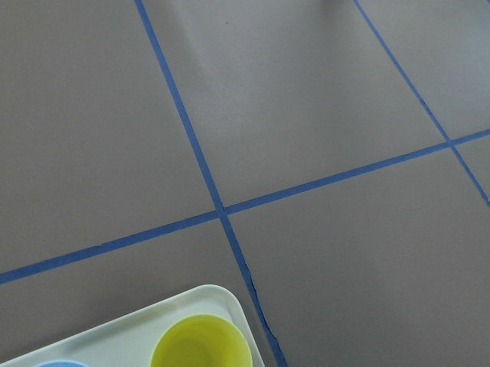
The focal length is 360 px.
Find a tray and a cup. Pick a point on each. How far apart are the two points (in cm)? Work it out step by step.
Tray: at (123, 342), depth ≈ 32.2 cm
Cup: at (201, 340), depth ≈ 32.5 cm
Offset across the image ≈ 7.1 cm
Depth offset = 32.5 - 32.2 = 0.3 cm
Straight-line distance = √(offset across the image² + depth offset²) = √(7.1² + 0.3²) = 7.1 cm
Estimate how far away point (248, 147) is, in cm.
45.3
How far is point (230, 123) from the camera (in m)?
0.461
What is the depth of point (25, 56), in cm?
41.8
